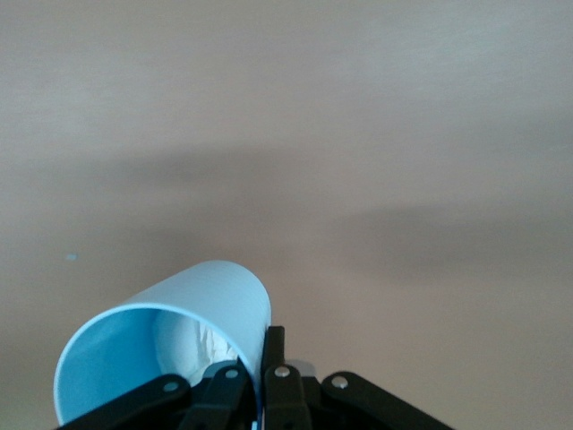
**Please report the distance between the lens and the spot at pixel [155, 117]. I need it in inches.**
12.3 inches

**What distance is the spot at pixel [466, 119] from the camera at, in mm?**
295 millimeters

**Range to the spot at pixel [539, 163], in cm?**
30.1 centimeters

